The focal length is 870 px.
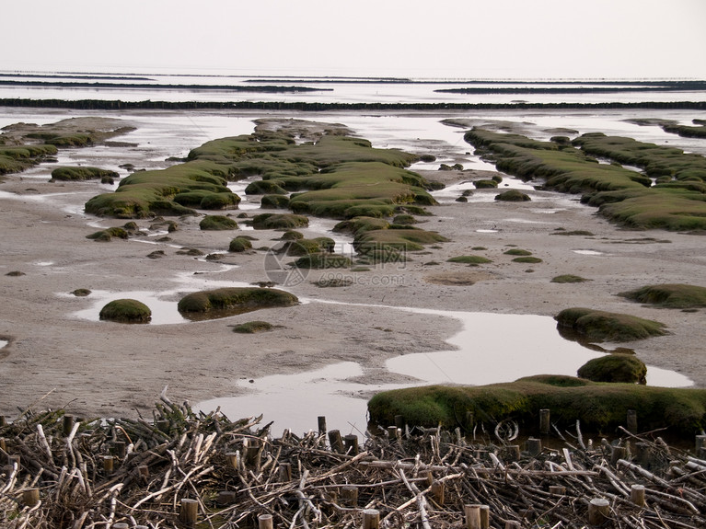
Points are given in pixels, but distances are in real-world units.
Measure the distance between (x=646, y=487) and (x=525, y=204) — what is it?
143 feet

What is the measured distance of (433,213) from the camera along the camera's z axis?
50632mm

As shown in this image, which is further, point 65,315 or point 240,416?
point 65,315

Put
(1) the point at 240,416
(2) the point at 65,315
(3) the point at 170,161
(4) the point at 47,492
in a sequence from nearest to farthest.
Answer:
(4) the point at 47,492 → (1) the point at 240,416 → (2) the point at 65,315 → (3) the point at 170,161

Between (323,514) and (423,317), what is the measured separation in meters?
16.7

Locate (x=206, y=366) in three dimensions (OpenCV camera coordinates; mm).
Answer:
(-3836, 2678, 22773)

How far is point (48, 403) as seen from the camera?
19.4 metres

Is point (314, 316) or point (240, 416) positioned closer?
point (240, 416)

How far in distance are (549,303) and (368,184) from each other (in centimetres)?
2911

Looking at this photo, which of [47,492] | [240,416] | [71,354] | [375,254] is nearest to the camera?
[47,492]

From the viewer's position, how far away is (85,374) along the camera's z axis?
21592mm

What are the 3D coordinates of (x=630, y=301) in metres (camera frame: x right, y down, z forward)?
(9.51, 1.26, 30.00)

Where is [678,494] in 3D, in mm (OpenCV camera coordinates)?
(4541, 3208, 12240)

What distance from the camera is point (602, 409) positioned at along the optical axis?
773 inches

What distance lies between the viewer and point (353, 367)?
23192 mm

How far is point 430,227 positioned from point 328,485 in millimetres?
33918

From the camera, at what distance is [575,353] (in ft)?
82.5

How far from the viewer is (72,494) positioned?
38.6 ft

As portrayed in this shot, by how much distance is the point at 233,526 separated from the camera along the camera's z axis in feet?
38.4

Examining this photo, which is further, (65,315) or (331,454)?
(65,315)

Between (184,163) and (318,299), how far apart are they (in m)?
42.5

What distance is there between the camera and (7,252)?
3722 cm

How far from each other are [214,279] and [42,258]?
832 cm
